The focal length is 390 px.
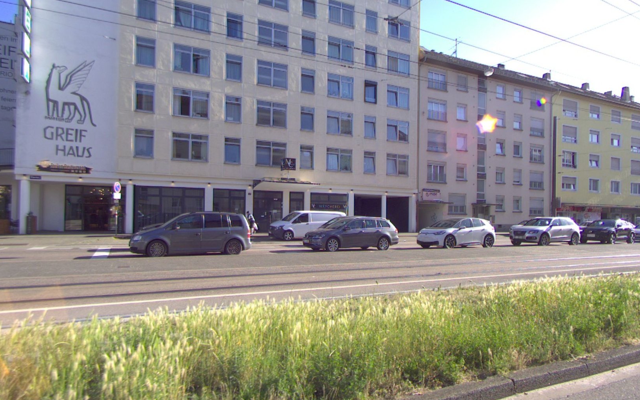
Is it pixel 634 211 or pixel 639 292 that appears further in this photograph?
pixel 634 211

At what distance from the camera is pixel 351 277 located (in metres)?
9.24

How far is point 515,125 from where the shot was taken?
136 ft

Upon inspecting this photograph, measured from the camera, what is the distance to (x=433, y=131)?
3621 centimetres

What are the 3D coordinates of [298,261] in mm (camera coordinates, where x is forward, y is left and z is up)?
(11560, 658, -1770)

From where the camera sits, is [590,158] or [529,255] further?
[590,158]

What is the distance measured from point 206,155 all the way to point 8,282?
63.1 ft

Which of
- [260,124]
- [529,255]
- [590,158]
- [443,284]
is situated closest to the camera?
[443,284]

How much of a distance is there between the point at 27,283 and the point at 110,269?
185 cm

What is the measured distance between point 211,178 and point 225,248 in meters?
13.3

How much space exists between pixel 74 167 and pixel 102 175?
1551 mm

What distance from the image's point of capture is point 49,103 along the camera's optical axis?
22.1 metres

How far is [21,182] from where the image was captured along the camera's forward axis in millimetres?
21565

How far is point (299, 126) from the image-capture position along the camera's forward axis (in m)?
29.3

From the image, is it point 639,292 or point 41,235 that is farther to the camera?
point 41,235

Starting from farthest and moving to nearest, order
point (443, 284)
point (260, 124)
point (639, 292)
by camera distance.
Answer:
1. point (260, 124)
2. point (443, 284)
3. point (639, 292)

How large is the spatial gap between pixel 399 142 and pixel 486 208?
12458mm

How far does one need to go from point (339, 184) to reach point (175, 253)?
1871 centimetres

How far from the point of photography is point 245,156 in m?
27.2

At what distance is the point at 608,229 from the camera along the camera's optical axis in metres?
25.8

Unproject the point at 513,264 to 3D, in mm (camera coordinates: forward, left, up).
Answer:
(12186, -6019, -1919)

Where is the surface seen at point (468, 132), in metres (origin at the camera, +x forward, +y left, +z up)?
(38.06, -14.43, 6.27)

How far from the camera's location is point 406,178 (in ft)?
111
